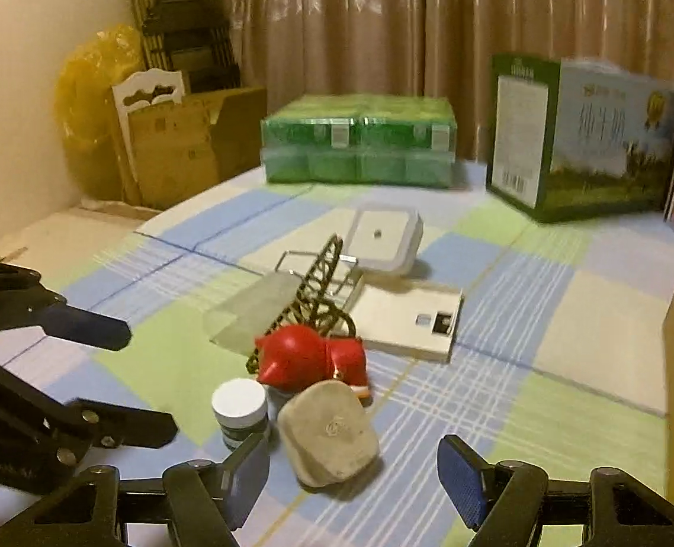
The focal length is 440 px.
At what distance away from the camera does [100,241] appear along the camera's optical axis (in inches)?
47.41

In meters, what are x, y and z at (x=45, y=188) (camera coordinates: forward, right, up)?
(1.440, -1.129, 0.372)

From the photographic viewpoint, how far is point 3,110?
46.88 inches

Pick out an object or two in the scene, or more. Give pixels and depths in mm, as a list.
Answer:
- white-lidded jar [240,409]: 225 mm
- beige stone-like block [329,434]: 208 mm

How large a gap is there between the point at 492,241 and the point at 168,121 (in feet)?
3.669

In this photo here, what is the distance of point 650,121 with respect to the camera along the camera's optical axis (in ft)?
1.534

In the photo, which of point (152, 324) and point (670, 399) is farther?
point (152, 324)

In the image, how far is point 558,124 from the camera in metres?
0.431

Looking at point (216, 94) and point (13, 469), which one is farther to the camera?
point (216, 94)

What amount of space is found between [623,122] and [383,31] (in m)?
1.241

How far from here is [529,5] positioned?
1158 mm

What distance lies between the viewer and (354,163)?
0.591 m

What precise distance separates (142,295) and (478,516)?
1.244 feet

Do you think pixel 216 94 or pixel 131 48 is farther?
pixel 131 48

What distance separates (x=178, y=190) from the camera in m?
1.318

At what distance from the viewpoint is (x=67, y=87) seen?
1.318m

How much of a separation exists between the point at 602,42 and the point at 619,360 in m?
1.242

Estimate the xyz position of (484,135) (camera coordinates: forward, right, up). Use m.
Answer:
(1.406, 0.490, 0.481)
